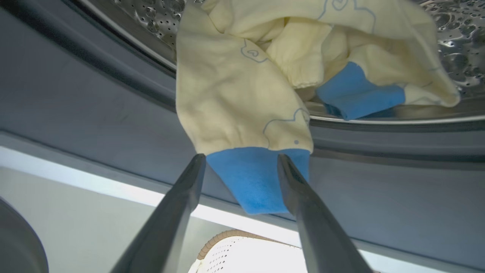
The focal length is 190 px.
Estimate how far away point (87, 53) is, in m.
0.109
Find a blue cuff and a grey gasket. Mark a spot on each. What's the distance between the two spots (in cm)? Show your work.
Blue cuff: pixel (257, 181), depth ≈ 12.8 cm
Grey gasket: pixel (95, 95), depth ≈ 10.9 cm
Gap across the image ≈ 11.4 cm
Depth gap = 12.8 - 10.9 = 1.9 cm
Straight-line distance = √(gap across the image² + depth gap²) = √(11.4² + 1.9²) = 11.6 cm
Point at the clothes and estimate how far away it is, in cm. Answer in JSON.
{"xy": [243, 95], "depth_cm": 15.6}
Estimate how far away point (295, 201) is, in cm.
7.7
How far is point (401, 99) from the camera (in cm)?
13.7
